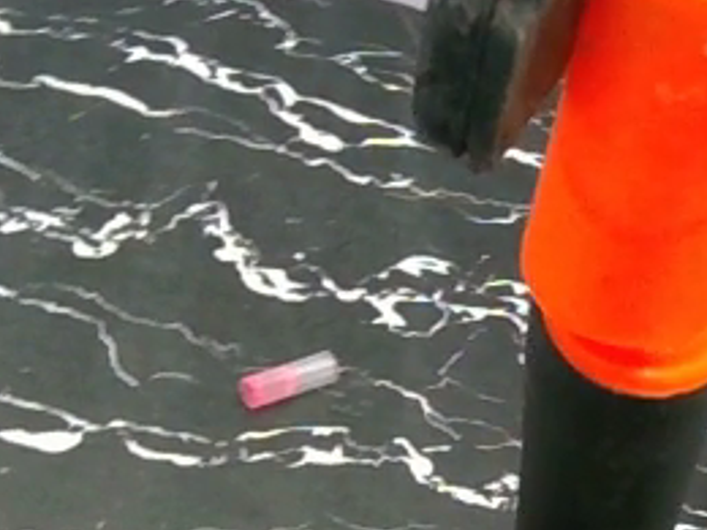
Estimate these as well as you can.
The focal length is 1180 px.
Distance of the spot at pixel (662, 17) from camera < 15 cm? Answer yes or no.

Yes.

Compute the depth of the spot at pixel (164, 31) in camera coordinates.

62.9 cm.

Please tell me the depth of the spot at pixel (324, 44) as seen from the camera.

66.0 cm.

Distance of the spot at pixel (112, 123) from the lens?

56.9 cm.

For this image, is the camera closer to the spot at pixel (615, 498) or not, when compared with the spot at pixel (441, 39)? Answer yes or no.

No.

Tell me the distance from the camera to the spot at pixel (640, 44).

6.8 cm.

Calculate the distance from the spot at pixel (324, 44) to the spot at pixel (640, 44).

60.1 cm.

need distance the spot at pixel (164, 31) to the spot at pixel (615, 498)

56.1 cm.

